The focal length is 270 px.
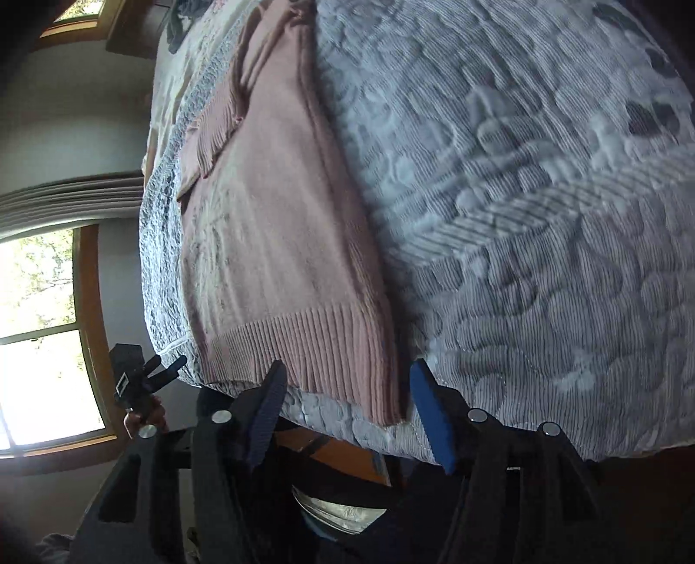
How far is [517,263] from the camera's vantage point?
0.326 ft

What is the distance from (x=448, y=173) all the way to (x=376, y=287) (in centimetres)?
7.4

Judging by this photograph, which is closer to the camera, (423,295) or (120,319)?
(423,295)

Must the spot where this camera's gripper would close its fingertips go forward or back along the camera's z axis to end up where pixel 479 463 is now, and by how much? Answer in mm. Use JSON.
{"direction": "back", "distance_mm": 76}

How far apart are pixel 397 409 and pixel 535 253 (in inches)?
4.74

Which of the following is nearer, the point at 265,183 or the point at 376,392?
the point at 376,392

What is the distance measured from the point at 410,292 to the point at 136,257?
1773 mm

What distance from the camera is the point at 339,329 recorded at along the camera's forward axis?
7.15 inches

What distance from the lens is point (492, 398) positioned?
0.348ft

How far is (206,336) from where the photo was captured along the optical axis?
0.41 m

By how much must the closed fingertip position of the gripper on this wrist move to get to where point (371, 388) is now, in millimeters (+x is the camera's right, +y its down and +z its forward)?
(15, 23, 37)

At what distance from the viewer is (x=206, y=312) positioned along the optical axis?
0.39m

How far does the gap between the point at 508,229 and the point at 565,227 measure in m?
0.03

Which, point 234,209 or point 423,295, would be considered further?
point 234,209

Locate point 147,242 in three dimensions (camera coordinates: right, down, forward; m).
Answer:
(-0.770, -0.208, 0.800)

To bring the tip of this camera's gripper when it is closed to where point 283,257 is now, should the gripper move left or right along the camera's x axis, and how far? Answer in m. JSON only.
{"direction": "left", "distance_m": 0.055}

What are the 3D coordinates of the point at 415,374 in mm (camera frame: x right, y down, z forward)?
(30, 34, 111)

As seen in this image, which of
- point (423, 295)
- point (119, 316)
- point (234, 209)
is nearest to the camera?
point (423, 295)

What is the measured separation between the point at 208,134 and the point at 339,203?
36.1 centimetres

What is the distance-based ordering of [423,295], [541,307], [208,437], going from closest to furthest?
[208,437] < [541,307] < [423,295]

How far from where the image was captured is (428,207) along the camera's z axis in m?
0.13

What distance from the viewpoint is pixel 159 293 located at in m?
0.68

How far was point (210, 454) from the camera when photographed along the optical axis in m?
0.06

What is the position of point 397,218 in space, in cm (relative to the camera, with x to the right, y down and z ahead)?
(2.8, -4.3, 14.1)

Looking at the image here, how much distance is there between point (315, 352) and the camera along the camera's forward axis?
209 millimetres

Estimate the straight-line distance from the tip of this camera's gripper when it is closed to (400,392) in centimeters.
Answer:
4.8

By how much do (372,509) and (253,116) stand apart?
49.9cm
